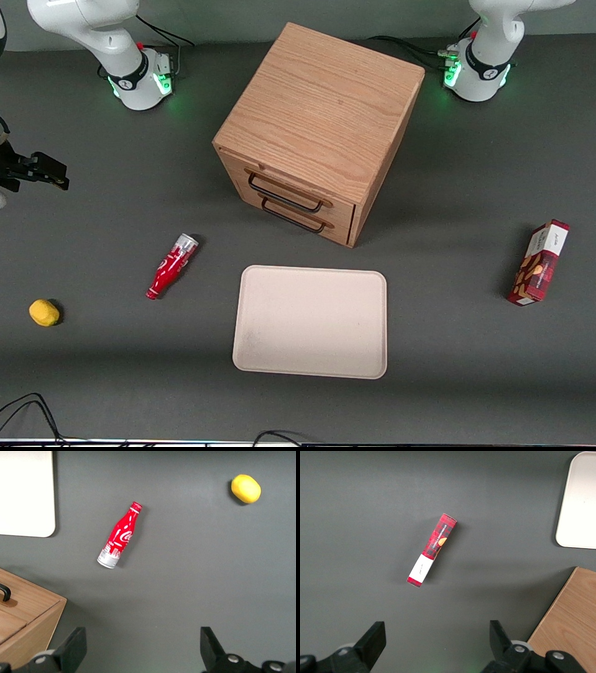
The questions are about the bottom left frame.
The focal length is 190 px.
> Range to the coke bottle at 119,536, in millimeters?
514 millimeters
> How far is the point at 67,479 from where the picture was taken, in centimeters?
53.2 centimeters
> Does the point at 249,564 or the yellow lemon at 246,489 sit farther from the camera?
the point at 249,564
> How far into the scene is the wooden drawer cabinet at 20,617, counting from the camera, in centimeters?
43.6 centimeters
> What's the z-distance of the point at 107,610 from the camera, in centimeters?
59.9 centimeters
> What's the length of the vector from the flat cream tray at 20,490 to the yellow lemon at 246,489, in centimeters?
59.7 centimeters
